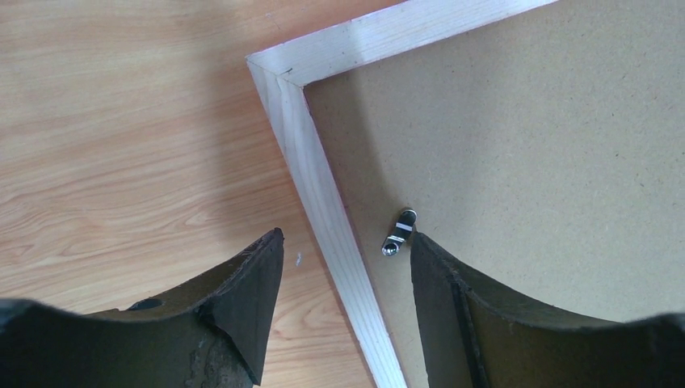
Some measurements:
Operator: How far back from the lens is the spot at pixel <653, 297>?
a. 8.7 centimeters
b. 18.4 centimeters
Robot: b
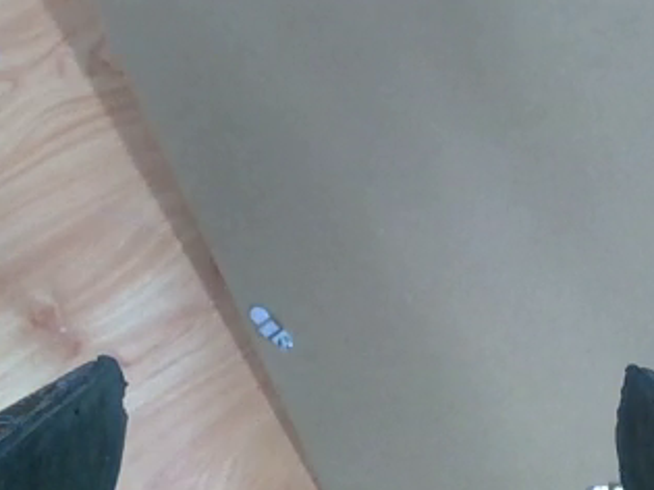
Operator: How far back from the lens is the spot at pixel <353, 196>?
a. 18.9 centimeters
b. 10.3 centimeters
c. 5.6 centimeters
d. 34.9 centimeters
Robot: d
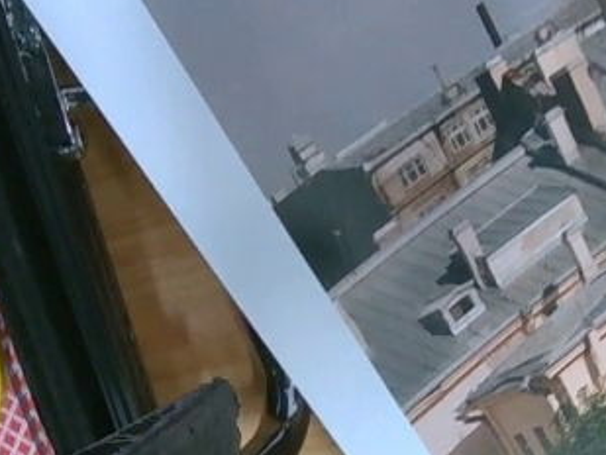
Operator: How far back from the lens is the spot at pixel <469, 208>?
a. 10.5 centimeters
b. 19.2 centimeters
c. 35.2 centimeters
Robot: b
